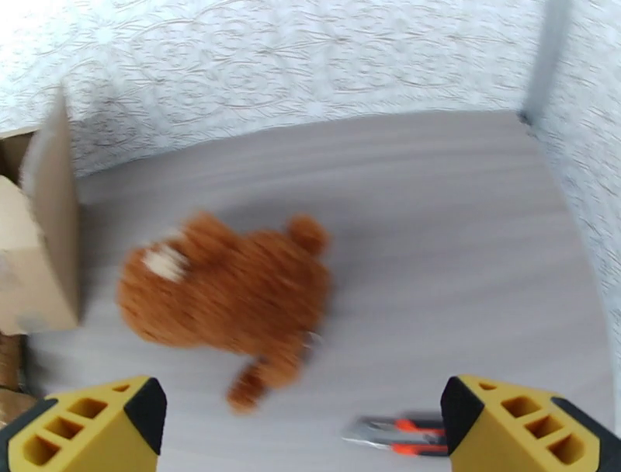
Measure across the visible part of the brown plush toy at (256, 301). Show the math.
True size ≈ 12.6 cm
Edge pixels: (174, 236), (307, 341)
Size in pixels = √((307 − 174)² + (341 − 236)²) = 169 px
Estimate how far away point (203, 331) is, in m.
0.221
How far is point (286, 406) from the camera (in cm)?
25.0
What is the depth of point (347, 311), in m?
0.286
